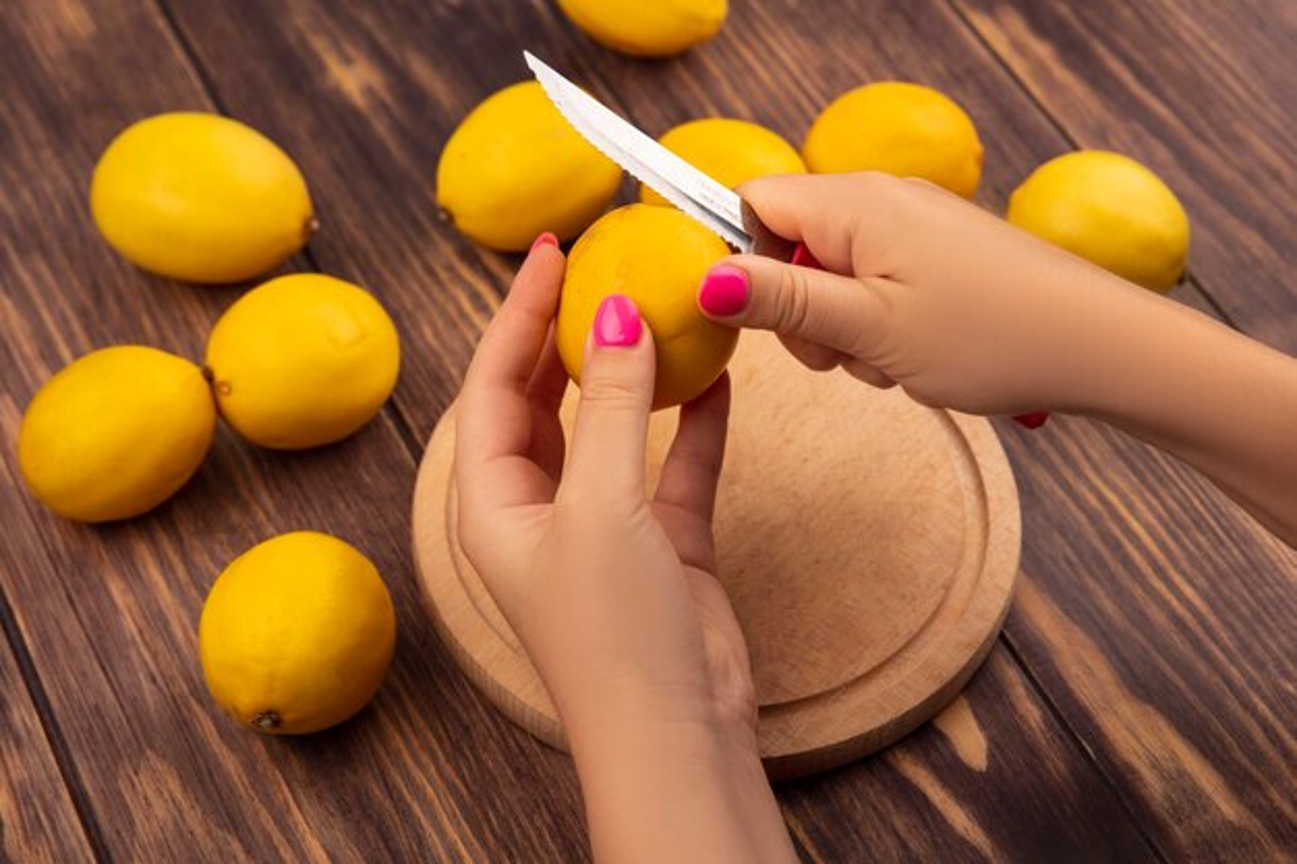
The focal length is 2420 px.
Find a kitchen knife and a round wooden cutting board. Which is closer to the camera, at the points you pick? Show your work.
Kitchen knife: at (676, 177), depth ≈ 72.9 cm
Round wooden cutting board: at (798, 560), depth ≈ 80.8 cm
Compare the depths: 72.9 < 80.8
Closer: kitchen knife
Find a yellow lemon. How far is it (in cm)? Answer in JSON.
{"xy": [199, 199], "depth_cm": 83.9}
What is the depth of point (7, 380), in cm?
85.6
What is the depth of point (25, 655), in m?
0.799
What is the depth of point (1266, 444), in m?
0.713
